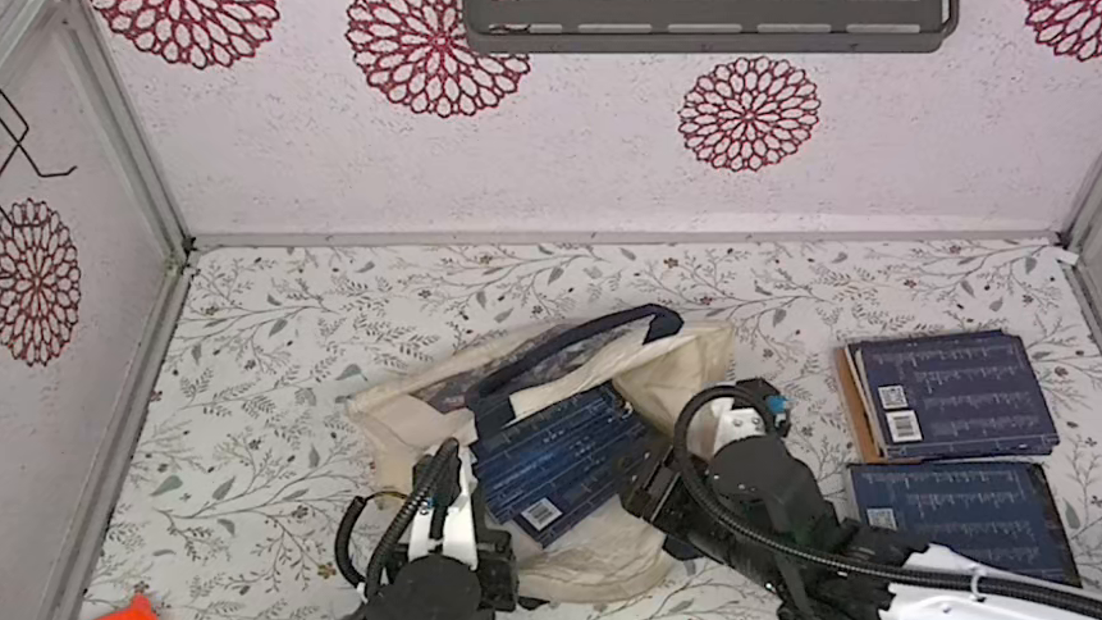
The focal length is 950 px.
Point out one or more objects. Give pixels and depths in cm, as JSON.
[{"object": "blue grid cover book", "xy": [977, 393], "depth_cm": 101.4}]
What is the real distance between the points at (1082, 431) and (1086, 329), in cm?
15.5
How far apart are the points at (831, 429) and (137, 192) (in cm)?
88.3
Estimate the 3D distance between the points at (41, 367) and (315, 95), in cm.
41.6
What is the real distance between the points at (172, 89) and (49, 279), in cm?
26.1
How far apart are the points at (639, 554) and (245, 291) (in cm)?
60.7
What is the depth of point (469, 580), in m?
0.63
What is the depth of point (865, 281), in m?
1.20
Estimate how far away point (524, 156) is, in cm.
118.1
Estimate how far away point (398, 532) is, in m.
0.58
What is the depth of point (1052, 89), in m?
1.12
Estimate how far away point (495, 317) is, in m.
1.16
